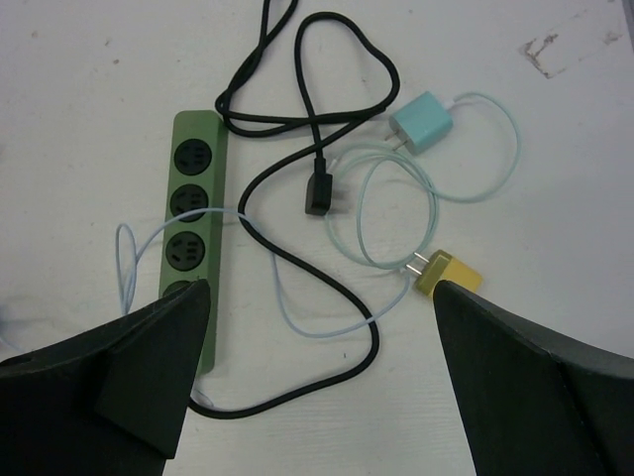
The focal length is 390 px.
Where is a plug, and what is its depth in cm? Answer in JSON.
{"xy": [421, 123], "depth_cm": 35.3}
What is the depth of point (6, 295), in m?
0.389
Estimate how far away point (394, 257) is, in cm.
36.2
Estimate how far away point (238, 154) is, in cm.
39.2
